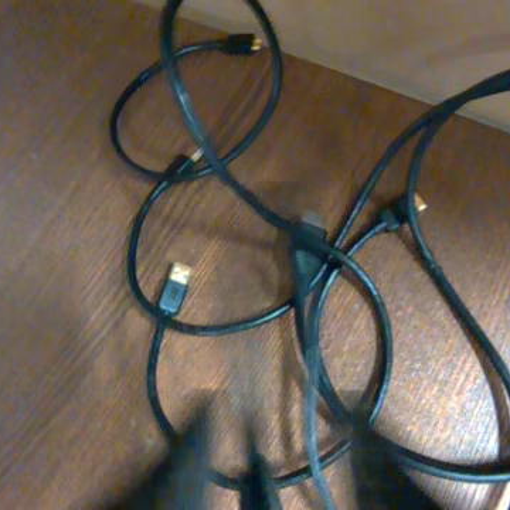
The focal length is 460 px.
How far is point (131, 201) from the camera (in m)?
0.317
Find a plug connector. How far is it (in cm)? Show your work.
Location: (179, 275)
Edges: (166, 315), (183, 265)
Span in the image = √((183 − 166)² + (315 − 265)²) = 53 px
Physical span ≈ 3.3 cm
Depth = focal length × physical span ÷ span in the image = 460 × 3.3 ÷ 53 = 28.6 cm
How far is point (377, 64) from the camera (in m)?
0.304
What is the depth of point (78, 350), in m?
0.287
